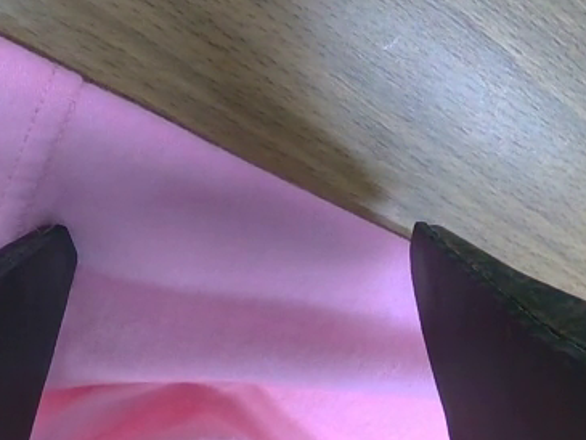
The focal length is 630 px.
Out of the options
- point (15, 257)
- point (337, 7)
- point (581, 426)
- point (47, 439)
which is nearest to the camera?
point (581, 426)

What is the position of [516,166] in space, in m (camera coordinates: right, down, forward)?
(0.058, -0.014, 0.166)

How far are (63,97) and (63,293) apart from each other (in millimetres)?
45

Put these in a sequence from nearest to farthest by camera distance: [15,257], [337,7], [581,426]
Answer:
[581,426] → [15,257] → [337,7]

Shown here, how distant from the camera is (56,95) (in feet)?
0.437

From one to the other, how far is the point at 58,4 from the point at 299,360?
0.106m

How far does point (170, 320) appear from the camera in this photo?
159mm

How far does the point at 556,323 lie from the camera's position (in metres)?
0.089

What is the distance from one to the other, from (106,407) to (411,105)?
0.357 feet

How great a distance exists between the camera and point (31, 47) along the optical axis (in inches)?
5.16

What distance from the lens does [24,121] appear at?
0.133 m

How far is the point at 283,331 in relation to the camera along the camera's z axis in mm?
166

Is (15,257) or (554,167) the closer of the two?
(15,257)

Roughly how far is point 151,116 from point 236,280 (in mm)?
46

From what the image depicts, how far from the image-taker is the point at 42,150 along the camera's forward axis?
0.136m

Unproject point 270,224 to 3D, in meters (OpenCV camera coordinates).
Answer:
(-0.006, 0.001, 0.155)

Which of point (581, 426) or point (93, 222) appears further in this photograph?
point (93, 222)

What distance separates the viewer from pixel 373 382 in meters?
0.177

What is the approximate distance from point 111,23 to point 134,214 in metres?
0.044

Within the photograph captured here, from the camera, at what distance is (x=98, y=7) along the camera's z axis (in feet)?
0.426

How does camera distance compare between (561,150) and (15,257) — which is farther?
(561,150)

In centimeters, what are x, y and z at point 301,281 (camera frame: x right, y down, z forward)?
(0.2, 1.5, 16.2)
